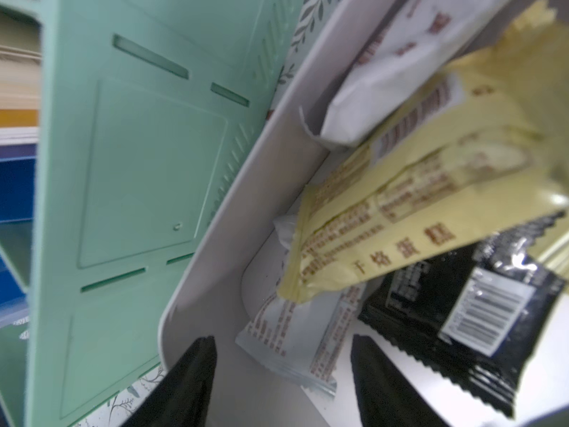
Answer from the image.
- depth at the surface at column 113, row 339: 11 centimetres
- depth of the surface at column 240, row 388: 11 centimetres
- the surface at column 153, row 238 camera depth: 10 centimetres
